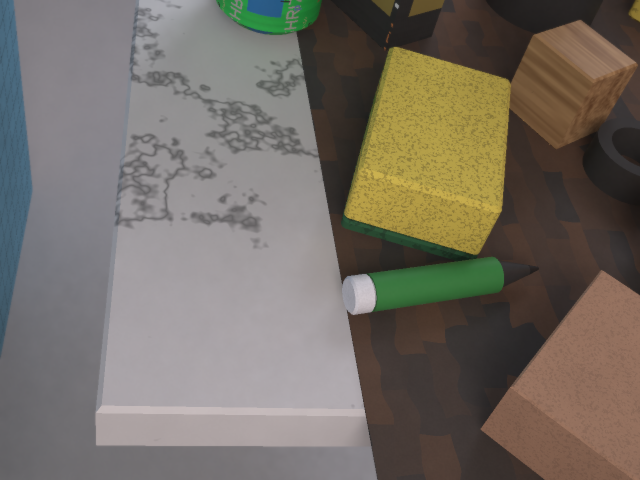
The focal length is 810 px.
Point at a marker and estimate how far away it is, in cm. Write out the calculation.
Location: (429, 284)
Endpoints: (438, 264), (443, 300)
Span in pixels = sqrt((443 - 438)**2 + (300 - 264)**2) = 36 px
Actual span ~ 1.5 cm
Distance = focal length * actual span / span in pixels = 810 * 1.5 / 36 = 33.8 cm
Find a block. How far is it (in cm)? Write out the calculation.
Location: (569, 82)
Endpoints: (531, 127), (601, 36)
Span in pixels = sqrt((601 - 531)**2 + (127 - 36)**2) = 115 px
Actual span ~ 5.9 cm
Distance = focal length * actual span / span in pixels = 810 * 5.9 / 115 = 41.6 cm
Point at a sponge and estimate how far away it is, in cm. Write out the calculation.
Location: (431, 157)
Endpoints: (364, 135), (503, 176)
Span in pixels = sqrt((503 - 364)**2 + (176 - 135)**2) = 145 px
Actual span ~ 6.4 cm
Distance = focal length * actual span / span in pixels = 810 * 6.4 / 145 = 35.8 cm
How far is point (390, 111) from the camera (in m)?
0.372
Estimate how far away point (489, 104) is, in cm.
39.0
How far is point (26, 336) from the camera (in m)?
1.356
